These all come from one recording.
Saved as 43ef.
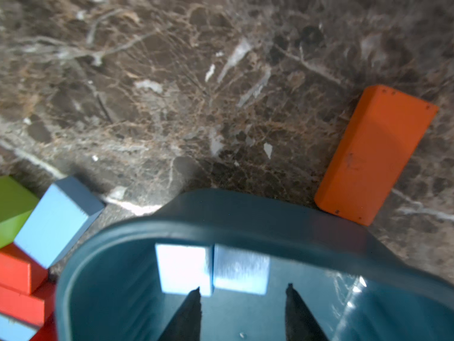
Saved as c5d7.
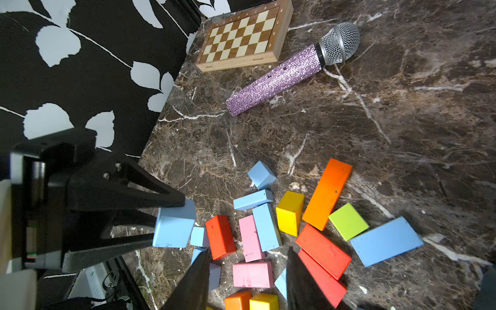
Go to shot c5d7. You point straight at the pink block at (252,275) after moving 0.9 cm right and 16.6 cm down.
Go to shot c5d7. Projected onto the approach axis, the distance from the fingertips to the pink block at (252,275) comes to 9.4 cm.
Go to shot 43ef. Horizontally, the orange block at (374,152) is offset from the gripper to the right.
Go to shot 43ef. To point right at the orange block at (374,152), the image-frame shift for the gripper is up.
